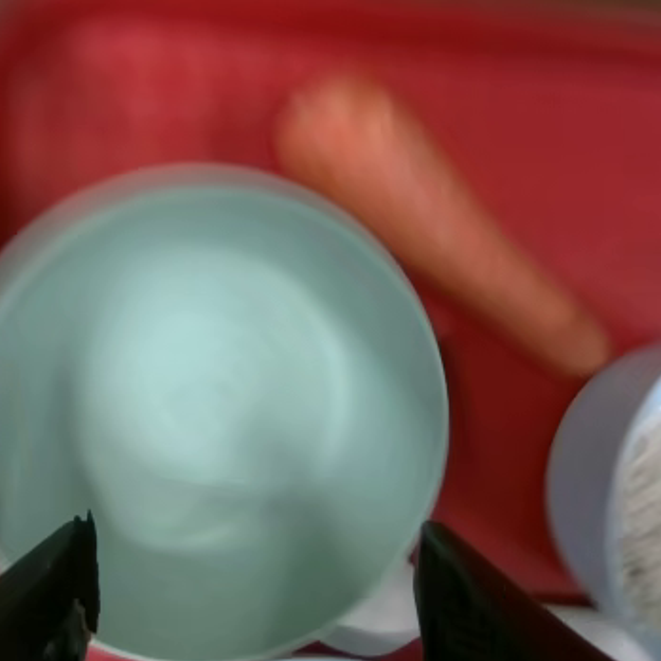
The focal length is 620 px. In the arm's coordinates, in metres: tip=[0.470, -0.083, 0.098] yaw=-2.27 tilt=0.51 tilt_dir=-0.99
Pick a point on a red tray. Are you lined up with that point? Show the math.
Red tray: pixel (641, 133)
Where the gripper would land: (208, 451)
Gap right in the image ≈ 0.156 m
Gap up in the image ≈ 0.111 m
Image right, in the arm's axes = (cos(yaw), sin(yaw)) = (cos(-2.27), sin(-2.27)) = (-0.644, -0.765)
Image up, in the arm's axes = (-sin(yaw), cos(yaw)) = (0.765, -0.644)
Move = gap right · image right + gap up · image up = 0.156 · (-0.644, -0.765) + 0.111 · (0.765, -0.644) = (-0.016, -0.191) m
Goal = tip + move = (0.470, -0.083) + (-0.016, -0.191) = (0.454, -0.274) m
Distance to move = √((-0.016)² + (-0.191)²) = 0.192 m
Lined up (within 0.02 m)? 0.192 ≥ 0.02, so no
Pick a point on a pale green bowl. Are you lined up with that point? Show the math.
Pale green bowl: pixel (194, 383)
Where the gripper would land: (208, 451)
Gap right in the image ≈ -0.005 m
Gap up in the image ≈ 0.021 m
Image right, in the arm's axes = (cos(yaw), sin(yaw)) = (cos(-2.27), sin(-2.27)) = (-0.644, -0.765)
Image up, in the arm's axes = (-sin(yaw), cos(yaw)) = (0.765, -0.644)
Move = gap right · image right + gap up · image up = -0.005 · (-0.644, -0.765) + 0.021 · (0.765, -0.644) = (0.019, -0.010) m
Goal = tip + move = (0.470, -0.083) + (0.019, -0.010) = (0.489, -0.093) m
Distance to move = √(0.019² + (-0.010)²) = 0.021 m
Lined up (within 0.02 m)? 0.021 ≥ 0.02, so no
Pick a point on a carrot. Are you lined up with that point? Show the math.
Carrot: pixel (358, 152)
Where the gripper would land: (208, 451)
Gap right in the image ≈ 0.039 m
Gap up in the image ≈ 0.086 m
Image right, in the arm's axes = (cos(yaw), sin(yaw)) = (cos(-2.27), sin(-2.27)) = (-0.644, -0.765)
Image up, in the arm's axes = (-sin(yaw), cos(yaw)) = (0.765, -0.644)
Move = gap right · image right + gap up · image up = 0.039 · (-0.644, -0.765) + 0.086 · (0.765, -0.644) = (0.041, -0.085) m
Goal = tip + move = (0.470, -0.083) + (0.041, -0.085) = (0.511, -0.168) m
Distance to move = √(0.041² + (-0.085)²) = 0.094 m
Lined up (within 0.02 m)? 0.094 ≥ 0.02, so no
